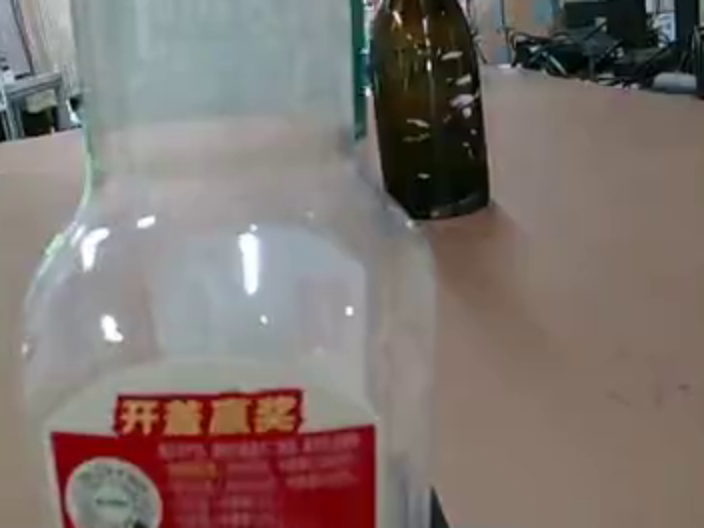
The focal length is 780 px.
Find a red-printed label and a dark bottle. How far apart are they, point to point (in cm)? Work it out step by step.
Red-printed label: at (215, 517), depth ~ 9.7 cm
Dark bottle: at (427, 99), depth ~ 58.9 cm
Gap across the image ~ 15.9 cm
Depth gap = 58.9 - 9.7 = 49.2 cm
Straight-line distance = sqrt(gap across the image**2 + depth gap**2) = sqrt(15.9**2 + 49.2**2) = 51.7 cm
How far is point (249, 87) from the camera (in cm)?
10.0
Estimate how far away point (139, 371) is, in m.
0.09
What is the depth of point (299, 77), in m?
0.10
